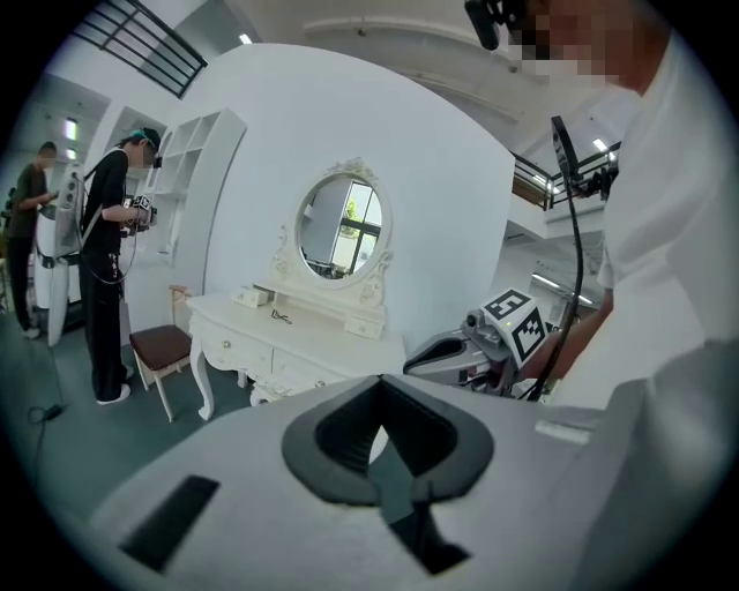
What's the 3D distance the vanity located at x=289, y=336 to the spot at pixel x=431, y=180?
[a] 58.7 cm
[b] 30.5 cm
[c] 113.0 cm
[d] 217.5 cm
Answer: [c]
Find the depth of the vanity located at x=289, y=336.
[a] 65.3 cm
[b] 15.2 cm
[c] 31.5 cm
Answer: [a]
Could you tell me how far apart the spot at pixel x=490, y=259 and the spot at pixel x=394, y=348 really are?
[a] 80.8 cm
[b] 162.9 cm
[c] 40.1 cm
[d] 328.5 cm
Answer: [a]
Report the depth value at the spot at pixel x=394, y=348.
[a] 146.4 cm
[b] 47.4 cm
[c] 257.4 cm
[d] 83.3 cm
Answer: [d]
Find out if the spot at pixel x=404, y=170 is farther than 43 cm from the camera
[a] No
[b] Yes
Answer: [b]
